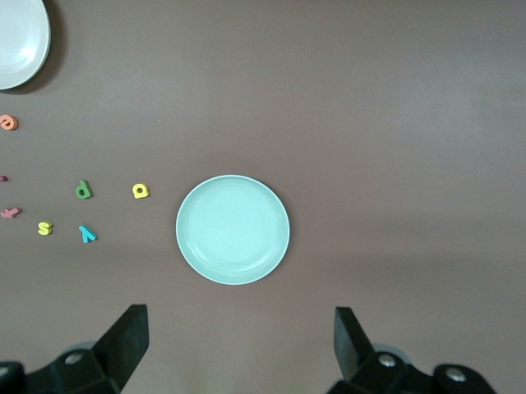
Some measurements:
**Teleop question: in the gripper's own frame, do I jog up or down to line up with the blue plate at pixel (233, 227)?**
Move down.

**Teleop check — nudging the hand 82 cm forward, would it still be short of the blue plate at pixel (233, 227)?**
No.

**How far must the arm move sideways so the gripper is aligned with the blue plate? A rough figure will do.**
Close to 4 cm to the left.

